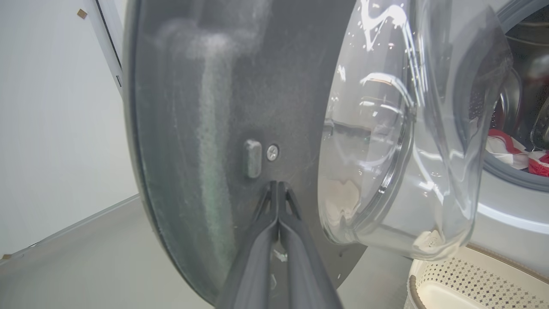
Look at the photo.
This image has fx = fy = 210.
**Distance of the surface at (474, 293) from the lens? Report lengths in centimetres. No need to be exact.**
Roughly 46 cm

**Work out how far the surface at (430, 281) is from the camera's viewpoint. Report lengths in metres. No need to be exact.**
Roughly 0.49 m

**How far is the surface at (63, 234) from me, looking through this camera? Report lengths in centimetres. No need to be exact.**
Roughly 67 cm

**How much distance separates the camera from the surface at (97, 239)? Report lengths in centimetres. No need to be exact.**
Roughly 68 cm

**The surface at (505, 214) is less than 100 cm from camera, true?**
Yes

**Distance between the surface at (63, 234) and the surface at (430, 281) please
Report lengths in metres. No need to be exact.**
Roughly 1.09 m

